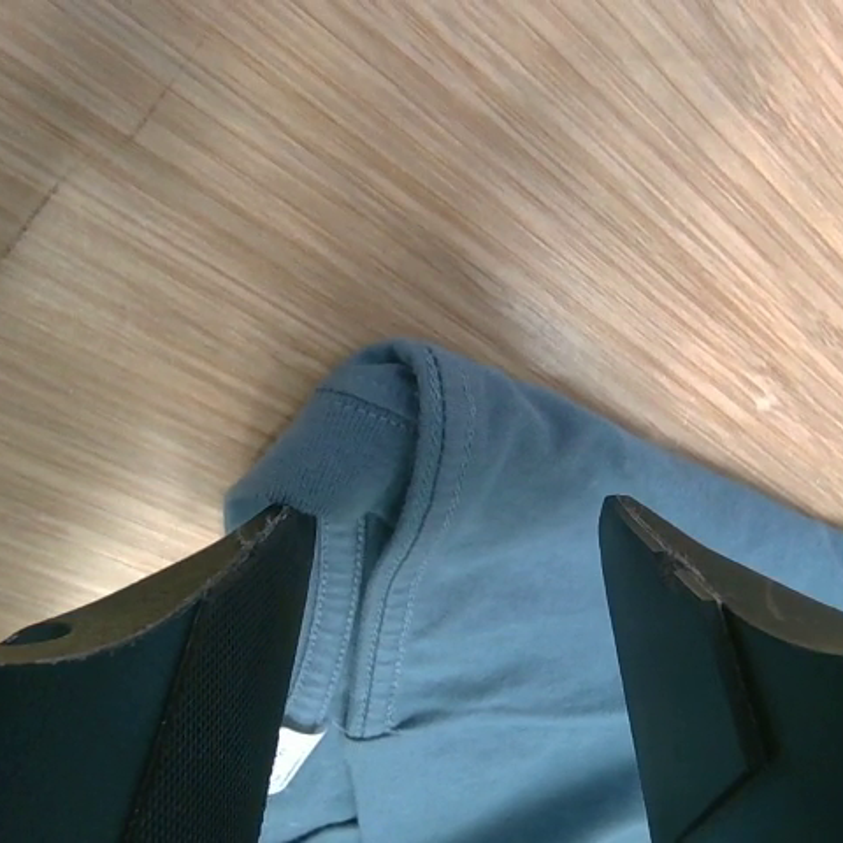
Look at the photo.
Would a move to the left bring the gripper in line with the small white tag? Format: JSON
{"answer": true}

From the tips of the fingers, how far is it to the t-shirt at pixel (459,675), in cm? Roughly is fine. Format: JSON
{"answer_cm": 6}

Please report the distance between the lens and the small white tag. Use cm. Roughly is fine. Format: JSON
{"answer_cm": 18}

